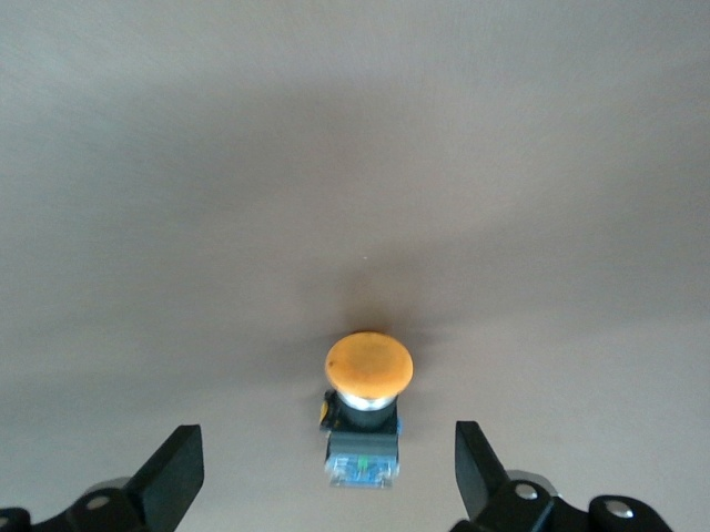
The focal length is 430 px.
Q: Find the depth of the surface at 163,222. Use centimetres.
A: 18.1 centimetres
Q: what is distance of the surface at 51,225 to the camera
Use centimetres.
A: 18.2 centimetres
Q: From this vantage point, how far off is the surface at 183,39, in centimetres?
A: 14.7 centimetres
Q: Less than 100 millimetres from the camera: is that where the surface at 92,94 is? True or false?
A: false
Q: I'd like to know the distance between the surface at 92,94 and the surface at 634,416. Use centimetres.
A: 29.9 centimetres
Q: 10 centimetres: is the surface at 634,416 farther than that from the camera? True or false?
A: true
